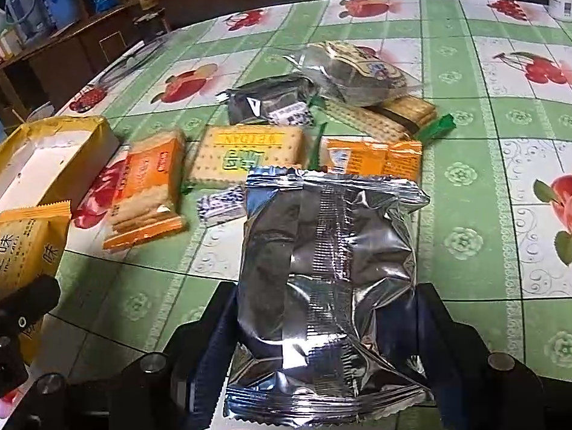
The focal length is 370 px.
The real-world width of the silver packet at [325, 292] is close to 5.4cm.
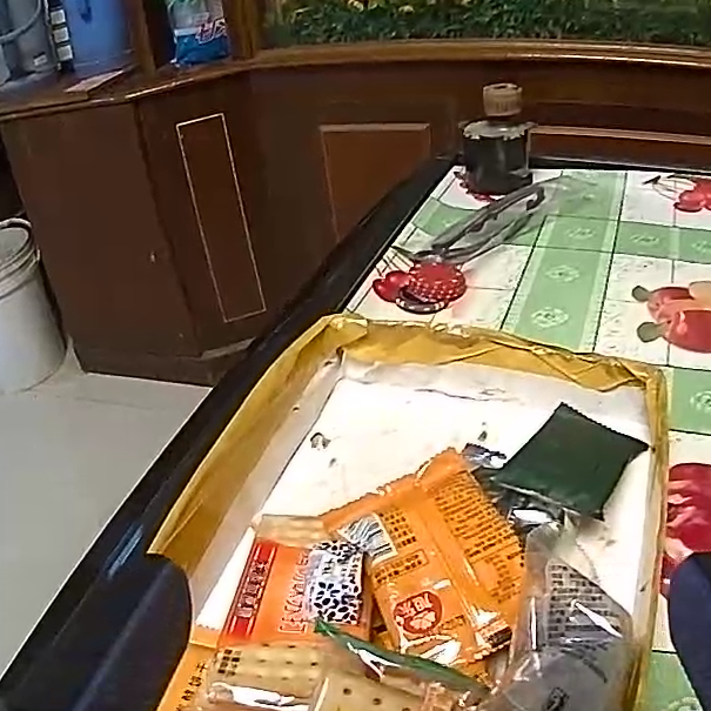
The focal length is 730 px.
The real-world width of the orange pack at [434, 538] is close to 5.9cm.
